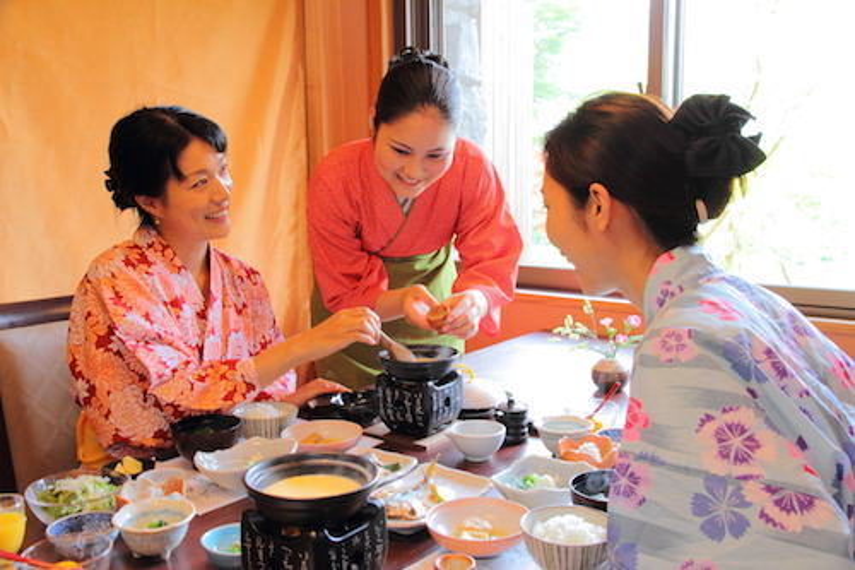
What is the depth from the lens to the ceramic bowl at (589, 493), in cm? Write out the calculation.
Edges: (569, 489), (609, 489)
Physical size across the line of sight ~ 6.6 cm
Size in the image = 609 - 569 = 40 px
Focal length ~ 720 px
Depth = focal length * physical size / size in the image = 720 * 6.6 / 40 = 118.8 cm
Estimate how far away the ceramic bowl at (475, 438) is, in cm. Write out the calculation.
Edges: (444, 432), (506, 432)
Physical size across the line of sight ~ 12.6 cm
Size in the image = 506 - 444 = 62 px
Depth = focal length * physical size / size in the image = 720 * 12.6 / 62 = 146.3 cm
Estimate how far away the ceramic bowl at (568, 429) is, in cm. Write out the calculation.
Edges: (546, 448), (589, 420)
Physical size across the line of sight ~ 11.3 cm
Size in the image = sqrt((589 - 546)**2 + (448 - 420)**2) = 51 px
Depth = focal length * physical size / size in the image = 720 * 11.3 / 51 = 159.5 cm
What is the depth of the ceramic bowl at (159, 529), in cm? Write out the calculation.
Edges: (112, 517), (194, 517)
Physical size across the line of sight ~ 12.7 cm
Size in the image = 194 - 112 = 82 px
Depth = focal length * physical size / size in the image = 720 * 12.7 / 82 = 111.5 cm
